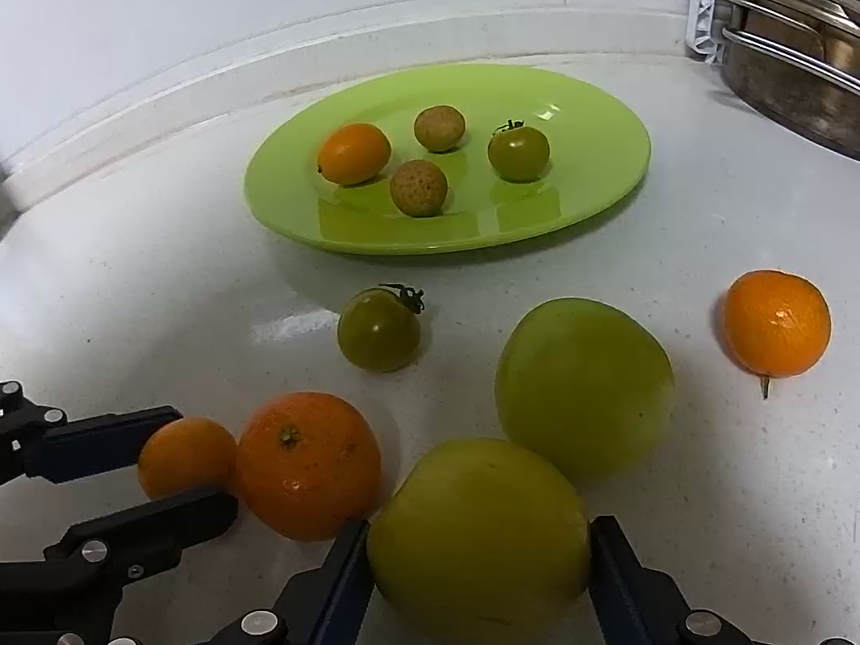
If the rule is 'grab the green tomato at pixel (381, 320) unless it is farther from the camera than the large yellow-green fruit at pixel (479, 550)', should the green tomato at pixel (381, 320) be grabbed?
(A) yes
(B) no
(B)
Moving straight at a fixed speed, which of the large yellow-green fruit at pixel (479, 550) or the green tomato at pixel (381, 320) would take the camera fewer seconds to touch?
(A) the green tomato
(B) the large yellow-green fruit
(B)
